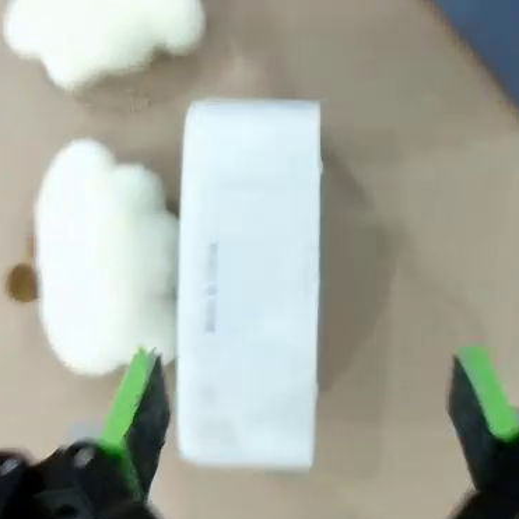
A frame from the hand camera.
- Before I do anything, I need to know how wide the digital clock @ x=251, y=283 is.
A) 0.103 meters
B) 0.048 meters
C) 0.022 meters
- B
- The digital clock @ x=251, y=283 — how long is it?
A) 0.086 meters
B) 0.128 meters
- B
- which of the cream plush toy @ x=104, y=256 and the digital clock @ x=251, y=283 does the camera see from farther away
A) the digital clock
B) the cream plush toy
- B
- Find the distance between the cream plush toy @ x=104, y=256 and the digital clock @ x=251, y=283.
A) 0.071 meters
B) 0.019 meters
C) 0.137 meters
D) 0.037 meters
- A
